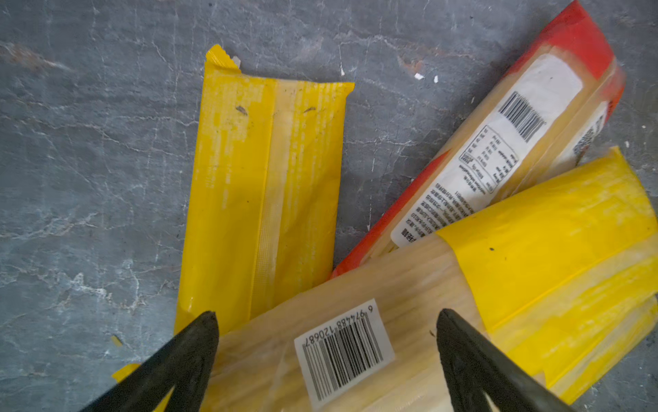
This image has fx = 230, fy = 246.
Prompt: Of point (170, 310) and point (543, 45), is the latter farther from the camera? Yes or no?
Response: Yes

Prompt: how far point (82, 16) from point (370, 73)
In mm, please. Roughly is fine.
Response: 179 millimeters

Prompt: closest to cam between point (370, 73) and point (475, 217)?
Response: Point (475, 217)

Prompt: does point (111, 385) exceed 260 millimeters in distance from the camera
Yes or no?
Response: No

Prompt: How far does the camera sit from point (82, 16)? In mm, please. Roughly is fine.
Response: 136 millimeters

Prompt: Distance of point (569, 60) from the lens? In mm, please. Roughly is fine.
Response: 156 millimeters

